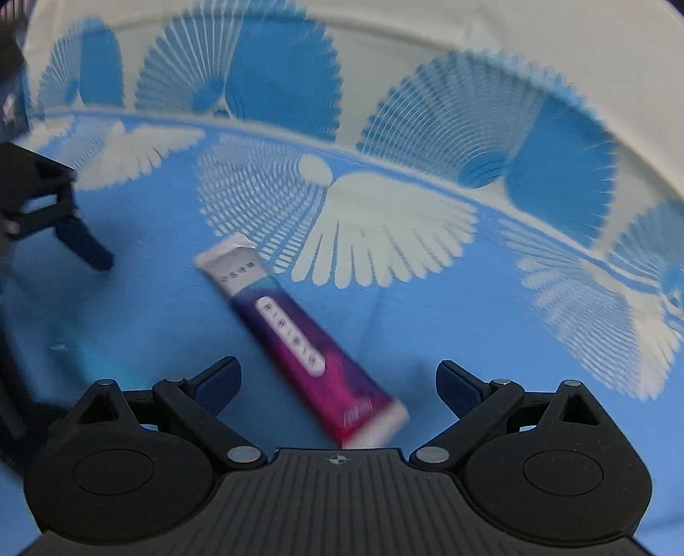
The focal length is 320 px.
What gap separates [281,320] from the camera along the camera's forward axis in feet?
0.551

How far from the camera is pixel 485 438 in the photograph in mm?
64

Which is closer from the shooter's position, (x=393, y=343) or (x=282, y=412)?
(x=282, y=412)

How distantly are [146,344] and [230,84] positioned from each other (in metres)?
0.267

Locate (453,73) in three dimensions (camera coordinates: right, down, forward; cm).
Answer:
(9.9, -18.4, 22.1)

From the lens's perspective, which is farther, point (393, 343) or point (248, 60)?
point (248, 60)

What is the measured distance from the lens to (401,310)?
195 mm

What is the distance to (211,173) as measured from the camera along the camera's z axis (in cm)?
26.1

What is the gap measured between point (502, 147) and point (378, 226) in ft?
0.475

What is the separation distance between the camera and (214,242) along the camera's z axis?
0.211 metres

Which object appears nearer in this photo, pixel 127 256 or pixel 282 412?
pixel 282 412

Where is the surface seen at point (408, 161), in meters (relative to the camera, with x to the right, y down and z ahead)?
(0.065, -0.117, 0.280)

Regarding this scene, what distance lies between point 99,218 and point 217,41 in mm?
212

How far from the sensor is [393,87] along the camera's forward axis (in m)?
0.243

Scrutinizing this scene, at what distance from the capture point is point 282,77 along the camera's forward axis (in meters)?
0.258

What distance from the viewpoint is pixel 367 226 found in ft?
0.783

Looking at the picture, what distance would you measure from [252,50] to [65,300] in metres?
0.277

